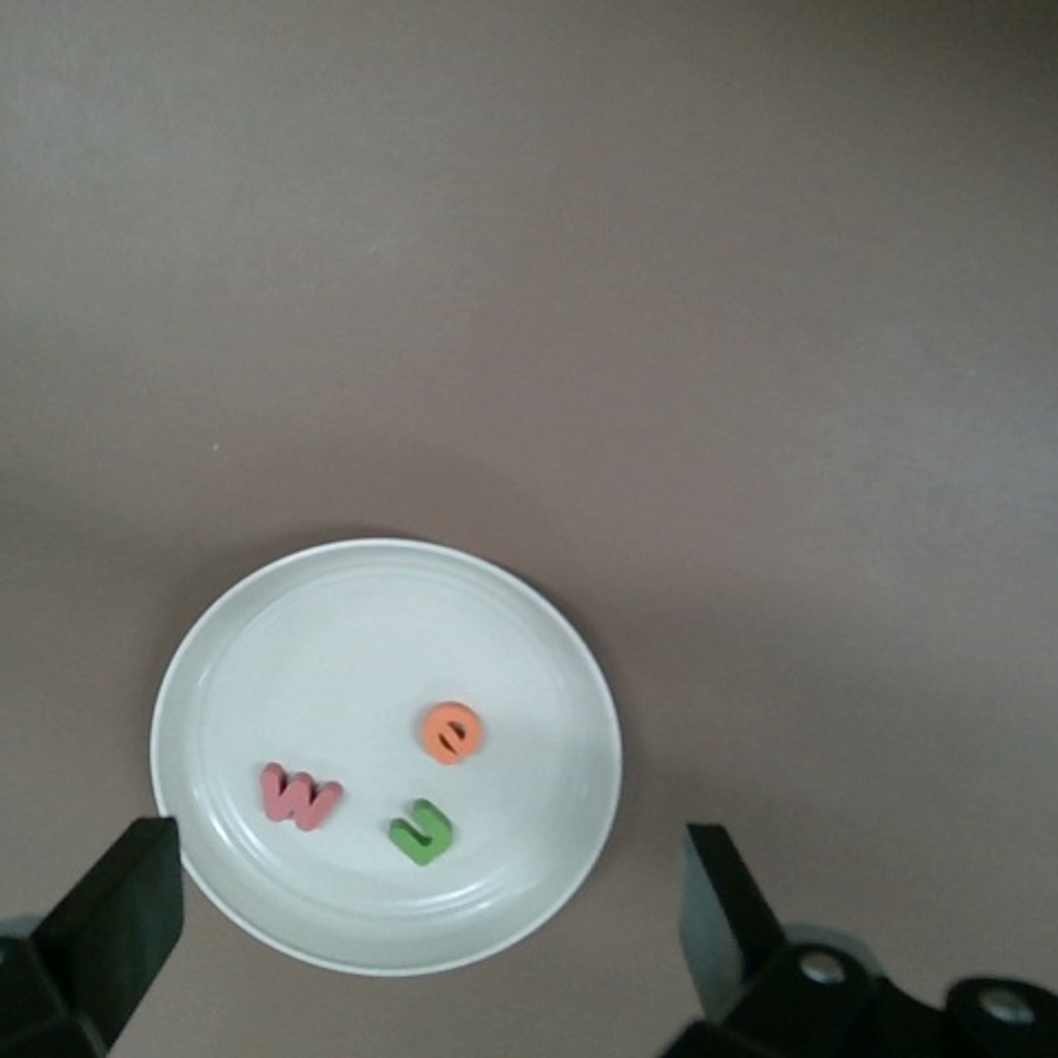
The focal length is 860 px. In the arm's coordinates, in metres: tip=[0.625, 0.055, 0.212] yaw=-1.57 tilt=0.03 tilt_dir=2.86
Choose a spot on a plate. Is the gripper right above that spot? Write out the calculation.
Plate: pixel (316, 671)
Spot straight below the gripper: (468, 604)
Offset right in the picture ≈ -0.068 m
Offset up in the picture ≈ -0.030 m
Picture right, in the arm's axes = (cos(yaw), sin(yaw)) = (cos(-1.57), sin(-1.57)) = (0.001, -1.000)
Picture up, in the arm's axes = (-sin(yaw), cos(yaw)) = (1.000, 0.001)
Move = offset right · picture right + offset up · picture up = -0.068 · (0.001, -1.000) + (-0.030) · (1.000, 0.001) = (-0.030, 0.068) m
New position = tip + move = (0.625, 0.055) + (-0.030, 0.068) = (0.595, 0.123) m
Distance to move = √((-0.030)² + 0.068²) = 0.074 m
Lined up (within 0.02 m)? 0.074 ≥ 0.02, so no
